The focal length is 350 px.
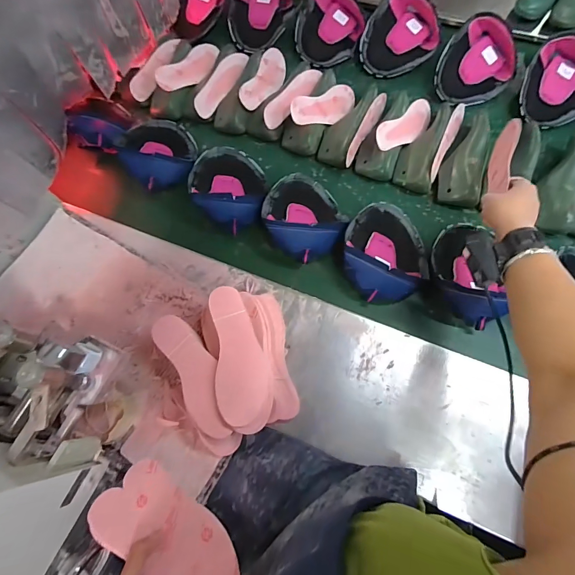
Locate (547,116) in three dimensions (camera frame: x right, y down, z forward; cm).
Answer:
(55.9, -36.8, 75.9)

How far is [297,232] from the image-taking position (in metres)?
0.626

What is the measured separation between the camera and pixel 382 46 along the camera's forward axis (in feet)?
2.753

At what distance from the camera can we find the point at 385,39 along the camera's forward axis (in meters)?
0.839

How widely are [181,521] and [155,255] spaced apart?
0.467m

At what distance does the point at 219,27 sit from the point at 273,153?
1.344ft

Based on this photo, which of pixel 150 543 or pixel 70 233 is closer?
pixel 150 543

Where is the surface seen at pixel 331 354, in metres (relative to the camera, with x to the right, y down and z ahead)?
(0.078, 0.118, 0.619)

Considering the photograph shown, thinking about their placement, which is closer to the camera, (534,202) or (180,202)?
(534,202)

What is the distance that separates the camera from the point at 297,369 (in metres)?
0.616

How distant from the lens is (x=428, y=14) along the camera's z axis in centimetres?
80.7

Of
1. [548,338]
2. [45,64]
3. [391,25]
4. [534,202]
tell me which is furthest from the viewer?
[391,25]

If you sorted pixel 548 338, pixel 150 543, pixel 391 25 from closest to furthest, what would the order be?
pixel 548 338 → pixel 150 543 → pixel 391 25

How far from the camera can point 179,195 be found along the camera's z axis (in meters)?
0.772

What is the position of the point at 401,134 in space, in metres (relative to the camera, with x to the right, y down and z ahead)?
(0.235, -0.317, 0.727)

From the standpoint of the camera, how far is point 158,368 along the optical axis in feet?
2.047

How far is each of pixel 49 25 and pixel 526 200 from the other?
84.5cm

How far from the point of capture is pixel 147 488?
1.519 ft

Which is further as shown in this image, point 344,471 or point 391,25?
point 391,25

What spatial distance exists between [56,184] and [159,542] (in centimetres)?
73.7

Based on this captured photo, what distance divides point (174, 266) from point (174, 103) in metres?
0.408

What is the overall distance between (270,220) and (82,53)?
19.92 inches

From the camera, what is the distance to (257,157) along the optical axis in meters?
0.795
